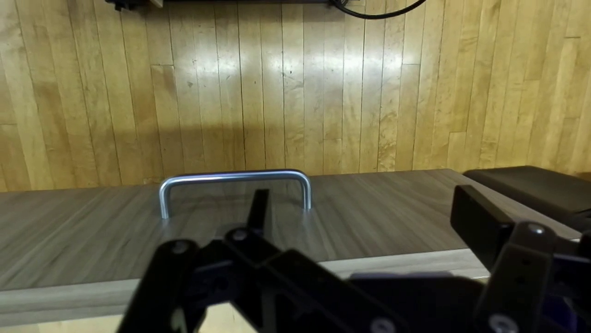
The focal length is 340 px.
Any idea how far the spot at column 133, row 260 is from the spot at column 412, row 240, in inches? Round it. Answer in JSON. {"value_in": 6}
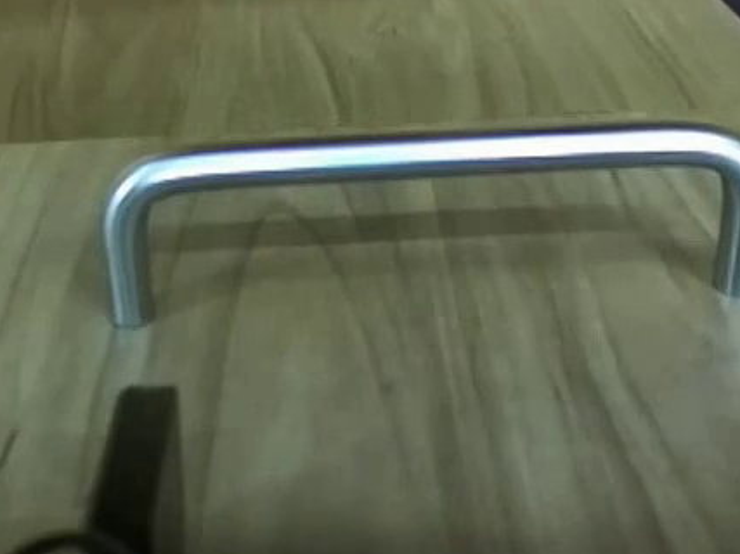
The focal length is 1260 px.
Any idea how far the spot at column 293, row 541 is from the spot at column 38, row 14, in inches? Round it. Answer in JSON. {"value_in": 24}
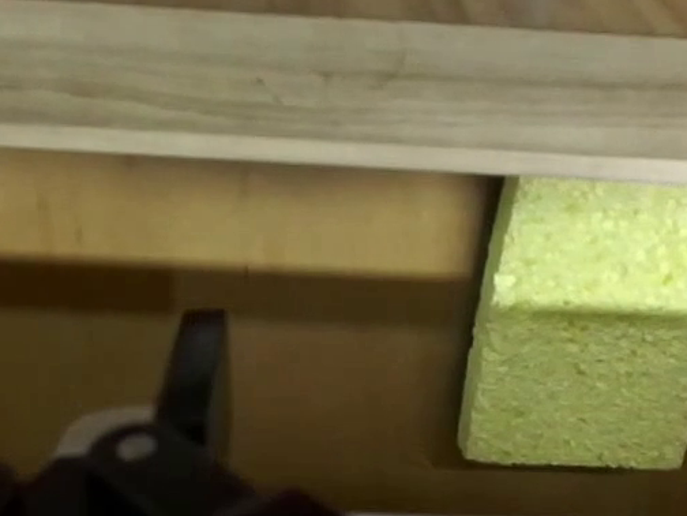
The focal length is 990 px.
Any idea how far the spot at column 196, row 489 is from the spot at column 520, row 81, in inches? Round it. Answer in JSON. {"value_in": 3}
